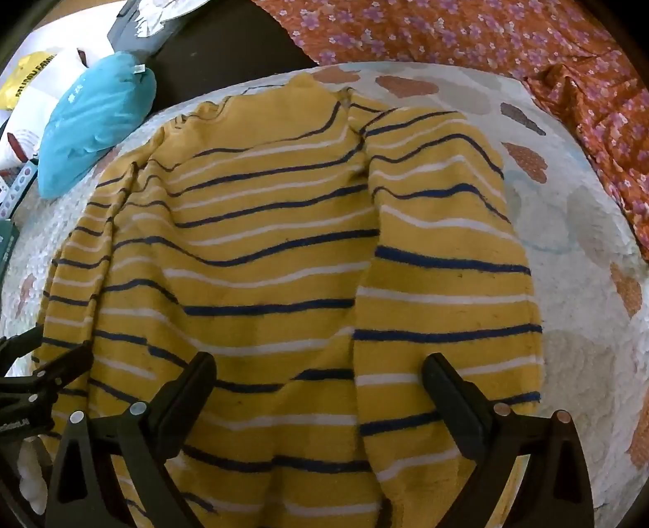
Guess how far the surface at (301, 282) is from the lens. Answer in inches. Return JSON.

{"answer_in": 5.5}

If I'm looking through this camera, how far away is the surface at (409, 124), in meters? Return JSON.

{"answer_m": 0.166}

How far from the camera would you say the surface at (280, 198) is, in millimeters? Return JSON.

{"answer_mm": 175}

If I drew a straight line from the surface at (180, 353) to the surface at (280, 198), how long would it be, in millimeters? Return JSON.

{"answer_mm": 121}

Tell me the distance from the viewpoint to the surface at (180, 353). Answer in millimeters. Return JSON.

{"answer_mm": 118}

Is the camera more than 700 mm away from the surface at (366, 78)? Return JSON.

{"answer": false}

